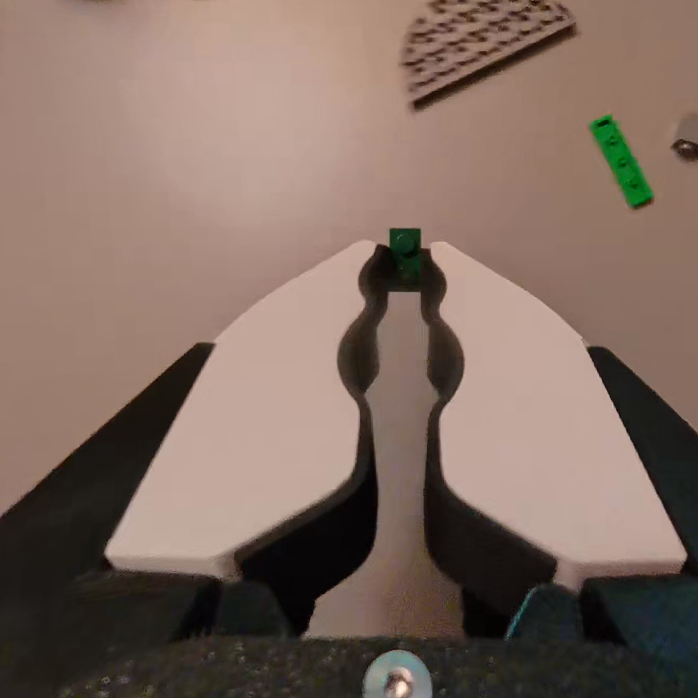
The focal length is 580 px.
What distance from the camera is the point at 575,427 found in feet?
0.258

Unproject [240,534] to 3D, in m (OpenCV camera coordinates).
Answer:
(-0.012, 0.020, 0.069)

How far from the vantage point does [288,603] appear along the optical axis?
7.6 cm

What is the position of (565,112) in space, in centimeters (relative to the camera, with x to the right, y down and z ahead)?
(7.5, -8.1, 18.5)

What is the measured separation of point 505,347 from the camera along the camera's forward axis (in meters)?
0.093

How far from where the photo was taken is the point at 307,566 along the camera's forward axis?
0.240ft

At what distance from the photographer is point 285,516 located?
7.1cm

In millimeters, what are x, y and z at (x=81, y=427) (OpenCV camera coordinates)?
(-92, 26, 217)

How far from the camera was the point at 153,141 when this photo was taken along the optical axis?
0.213 metres

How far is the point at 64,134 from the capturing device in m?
0.219

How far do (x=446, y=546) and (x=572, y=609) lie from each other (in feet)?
0.061

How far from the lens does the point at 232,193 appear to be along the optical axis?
207 mm

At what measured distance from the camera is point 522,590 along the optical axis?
0.226 ft
